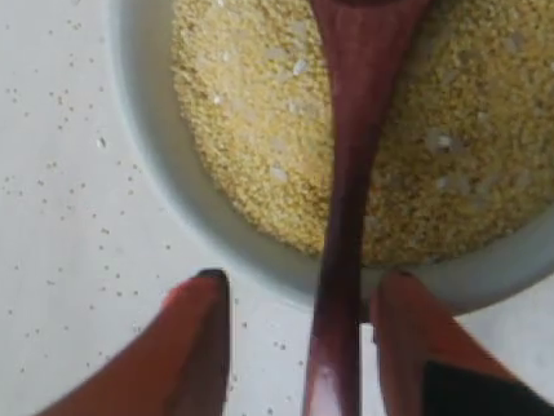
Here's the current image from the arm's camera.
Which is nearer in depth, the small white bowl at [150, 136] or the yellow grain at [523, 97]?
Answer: the yellow grain
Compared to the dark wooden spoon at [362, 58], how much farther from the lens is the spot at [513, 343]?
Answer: 0.046 m
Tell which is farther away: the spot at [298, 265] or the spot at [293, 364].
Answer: the spot at [293, 364]
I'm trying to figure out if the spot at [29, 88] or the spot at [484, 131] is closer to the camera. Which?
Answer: the spot at [484, 131]
